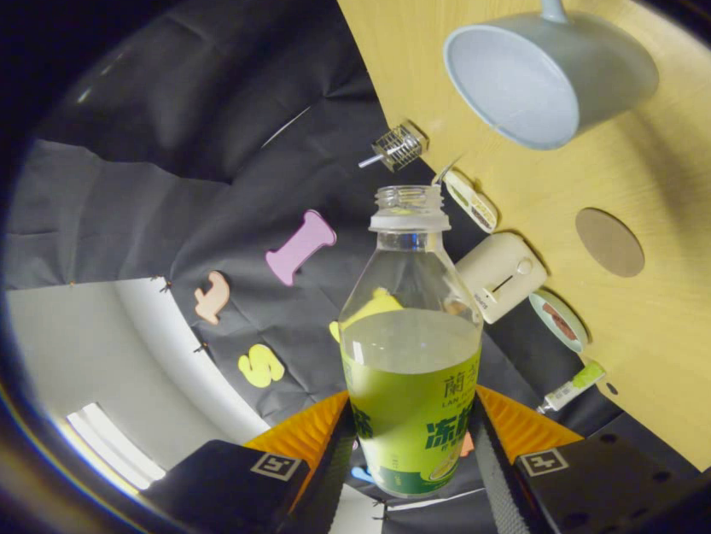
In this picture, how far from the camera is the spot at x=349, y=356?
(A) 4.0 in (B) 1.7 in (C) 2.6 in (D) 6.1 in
A
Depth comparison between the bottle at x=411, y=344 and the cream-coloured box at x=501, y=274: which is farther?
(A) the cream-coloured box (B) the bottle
A
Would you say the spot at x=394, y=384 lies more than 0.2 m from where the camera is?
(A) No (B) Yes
A
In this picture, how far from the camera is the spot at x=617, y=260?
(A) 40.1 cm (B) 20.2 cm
B
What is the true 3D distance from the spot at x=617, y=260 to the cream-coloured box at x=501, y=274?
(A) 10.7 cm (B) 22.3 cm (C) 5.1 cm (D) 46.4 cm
B
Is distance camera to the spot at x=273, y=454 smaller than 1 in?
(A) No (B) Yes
A
